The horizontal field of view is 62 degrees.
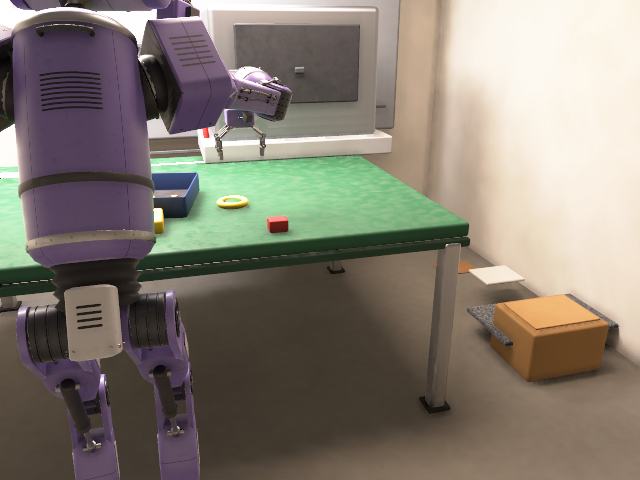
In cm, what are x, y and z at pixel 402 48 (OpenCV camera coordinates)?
(54.9, -127.5, 357.1)

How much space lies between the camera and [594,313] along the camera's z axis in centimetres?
242.0

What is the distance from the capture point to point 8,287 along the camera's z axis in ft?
4.675

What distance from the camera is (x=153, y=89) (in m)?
1.040

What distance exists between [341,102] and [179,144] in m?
1.242

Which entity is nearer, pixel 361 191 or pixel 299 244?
pixel 299 244

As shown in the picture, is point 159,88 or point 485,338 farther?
point 485,338

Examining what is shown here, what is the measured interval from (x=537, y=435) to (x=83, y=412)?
1481mm

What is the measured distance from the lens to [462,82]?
336.8cm

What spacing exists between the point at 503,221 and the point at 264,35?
167.4 centimetres

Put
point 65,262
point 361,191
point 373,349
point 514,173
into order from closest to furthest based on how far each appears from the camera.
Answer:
point 65,262 < point 361,191 < point 373,349 < point 514,173

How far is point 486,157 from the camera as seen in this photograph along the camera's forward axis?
318.9 centimetres

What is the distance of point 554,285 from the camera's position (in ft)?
8.890

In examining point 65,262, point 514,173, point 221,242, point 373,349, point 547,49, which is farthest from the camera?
point 514,173

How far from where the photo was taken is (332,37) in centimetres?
252.6

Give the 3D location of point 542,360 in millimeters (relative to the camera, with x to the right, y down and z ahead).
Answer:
(874, 473, 2107)

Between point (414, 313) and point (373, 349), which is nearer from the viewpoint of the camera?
point (373, 349)

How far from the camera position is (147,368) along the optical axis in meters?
1.112

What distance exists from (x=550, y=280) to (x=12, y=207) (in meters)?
2.437

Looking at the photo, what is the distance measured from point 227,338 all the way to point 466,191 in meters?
1.855

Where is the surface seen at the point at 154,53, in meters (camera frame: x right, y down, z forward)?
(-0.325, -0.366, 1.053)

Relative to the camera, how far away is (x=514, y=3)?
2.802 m

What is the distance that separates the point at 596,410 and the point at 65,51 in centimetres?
203.9
